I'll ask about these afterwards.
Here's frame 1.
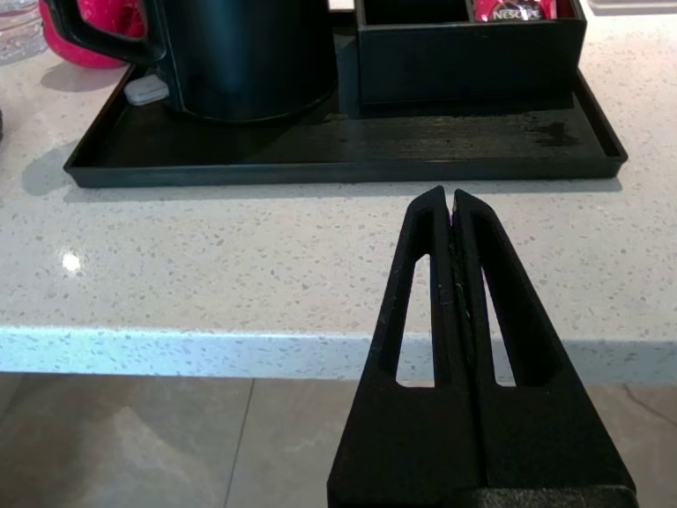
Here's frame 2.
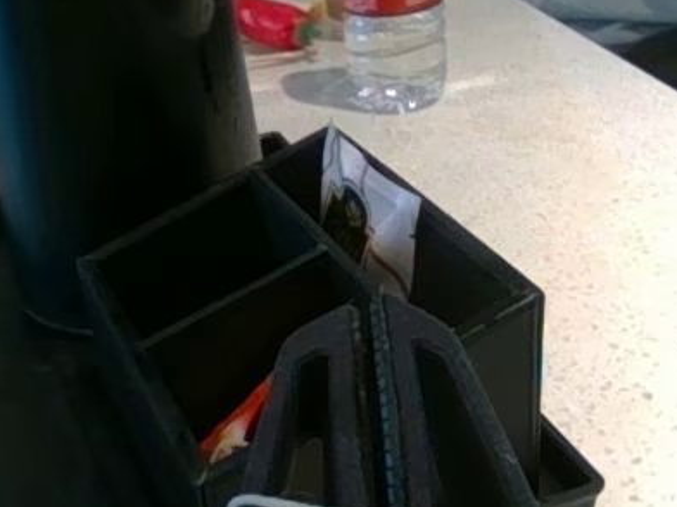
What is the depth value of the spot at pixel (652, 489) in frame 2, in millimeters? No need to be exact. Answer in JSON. {"value_mm": 401}
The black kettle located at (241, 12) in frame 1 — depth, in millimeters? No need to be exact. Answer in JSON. {"value_mm": 369}
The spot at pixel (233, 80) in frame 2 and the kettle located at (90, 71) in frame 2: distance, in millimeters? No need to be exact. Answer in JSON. {"value_mm": 68}
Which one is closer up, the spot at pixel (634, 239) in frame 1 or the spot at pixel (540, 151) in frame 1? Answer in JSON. {"value": "spot at pixel (634, 239) in frame 1"}
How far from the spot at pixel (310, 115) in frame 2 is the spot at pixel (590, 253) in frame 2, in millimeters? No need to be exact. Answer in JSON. {"value_mm": 252}
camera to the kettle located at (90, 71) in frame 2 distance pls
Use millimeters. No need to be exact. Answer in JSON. {"value_mm": 460}
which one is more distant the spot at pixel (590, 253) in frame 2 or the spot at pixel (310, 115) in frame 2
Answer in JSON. {"value": "spot at pixel (310, 115) in frame 2"}
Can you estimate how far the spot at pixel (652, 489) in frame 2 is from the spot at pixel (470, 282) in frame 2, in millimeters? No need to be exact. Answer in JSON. {"value_mm": 106}
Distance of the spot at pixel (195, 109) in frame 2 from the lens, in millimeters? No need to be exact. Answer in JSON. {"value_mm": 485}
